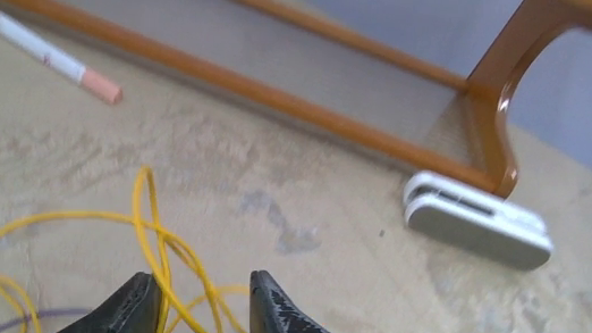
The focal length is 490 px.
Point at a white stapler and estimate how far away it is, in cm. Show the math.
Position in the image: (464, 217)
Endpoints: (403, 194), (552, 249)
Span in pixels = √((552 − 403)² + (249 − 194)²) = 159 px
Physical span ≈ 10.6 cm
Depth = focal length × physical span ÷ span in pixels = 490 × 10.6 ÷ 159 = 32.7 cm
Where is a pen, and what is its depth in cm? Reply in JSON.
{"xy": [16, 33], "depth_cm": 36.1}
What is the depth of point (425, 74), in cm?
50.3
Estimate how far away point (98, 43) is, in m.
0.395
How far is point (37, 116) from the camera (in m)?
0.318
